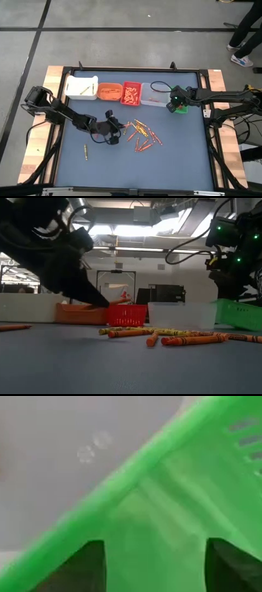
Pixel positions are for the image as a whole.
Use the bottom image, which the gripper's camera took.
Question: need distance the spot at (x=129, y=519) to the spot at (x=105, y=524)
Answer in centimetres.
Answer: The actual distance between the spot at (x=129, y=519) and the spot at (x=105, y=524) is close to 1.0 cm.

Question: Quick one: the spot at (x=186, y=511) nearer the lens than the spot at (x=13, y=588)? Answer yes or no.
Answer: no

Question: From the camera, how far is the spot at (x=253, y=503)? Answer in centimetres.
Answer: The distance between the lens and the spot at (x=253, y=503) is 17.1 cm.

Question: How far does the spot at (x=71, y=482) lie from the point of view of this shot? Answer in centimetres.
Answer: The spot at (x=71, y=482) lies at roughly 16.8 cm from the camera.

